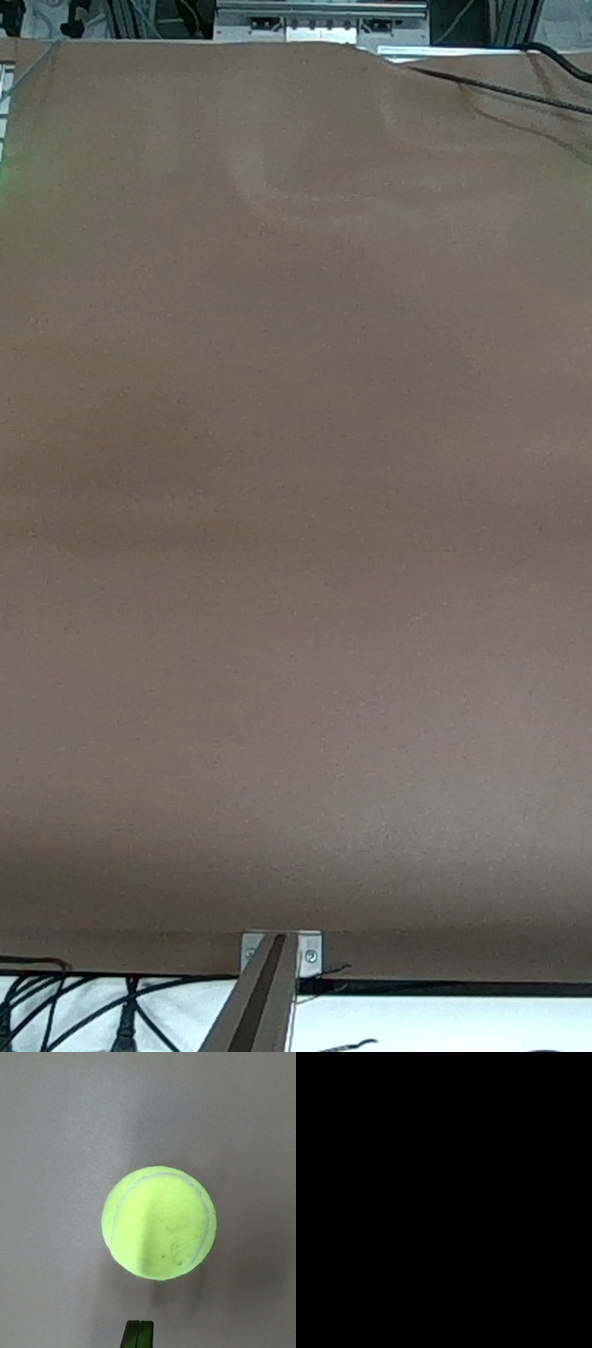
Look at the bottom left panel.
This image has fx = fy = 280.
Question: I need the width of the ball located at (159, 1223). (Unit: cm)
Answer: 6

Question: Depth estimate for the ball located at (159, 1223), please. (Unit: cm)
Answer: 15

